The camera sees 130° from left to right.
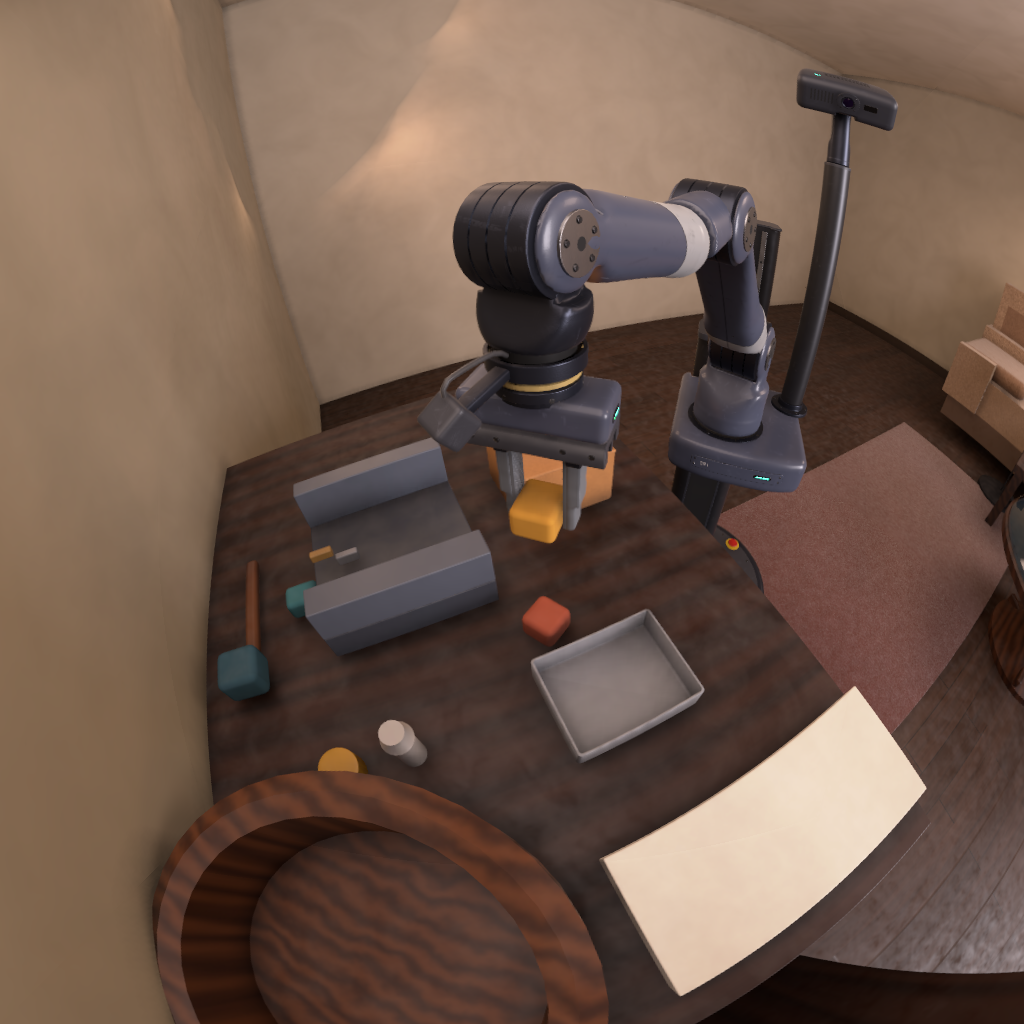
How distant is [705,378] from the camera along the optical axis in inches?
30.64

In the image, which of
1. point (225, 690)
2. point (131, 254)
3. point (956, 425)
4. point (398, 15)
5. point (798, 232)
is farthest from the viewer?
point (798, 232)

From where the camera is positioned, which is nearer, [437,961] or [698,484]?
[437,961]

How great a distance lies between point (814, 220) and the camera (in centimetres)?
313.2

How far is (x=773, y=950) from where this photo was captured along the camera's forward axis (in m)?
0.231

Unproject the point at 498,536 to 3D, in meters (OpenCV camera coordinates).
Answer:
(-0.019, 0.035, 0.646)

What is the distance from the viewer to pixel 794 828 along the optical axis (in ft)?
0.942

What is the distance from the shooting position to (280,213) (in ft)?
6.204

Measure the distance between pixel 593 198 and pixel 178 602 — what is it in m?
0.660

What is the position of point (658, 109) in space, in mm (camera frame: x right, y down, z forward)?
(1015, -2788, 2122)

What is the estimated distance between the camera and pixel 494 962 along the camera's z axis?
0.256 meters

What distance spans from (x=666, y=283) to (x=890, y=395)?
6.537 feet

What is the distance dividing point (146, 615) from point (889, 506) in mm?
2689

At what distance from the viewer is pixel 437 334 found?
279.7 cm

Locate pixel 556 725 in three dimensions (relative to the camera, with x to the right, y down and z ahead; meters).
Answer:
(0.048, 0.229, 0.446)

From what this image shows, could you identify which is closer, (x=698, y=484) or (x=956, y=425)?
(x=698, y=484)

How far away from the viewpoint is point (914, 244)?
2.430 meters

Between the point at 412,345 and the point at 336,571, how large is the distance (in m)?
2.547

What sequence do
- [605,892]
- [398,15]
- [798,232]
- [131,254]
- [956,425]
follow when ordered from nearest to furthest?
[605,892], [131,254], [398,15], [956,425], [798,232]

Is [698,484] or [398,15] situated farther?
[398,15]

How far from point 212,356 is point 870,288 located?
5.246 meters

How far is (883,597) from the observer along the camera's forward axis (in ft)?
4.540

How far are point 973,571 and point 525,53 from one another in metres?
3.717
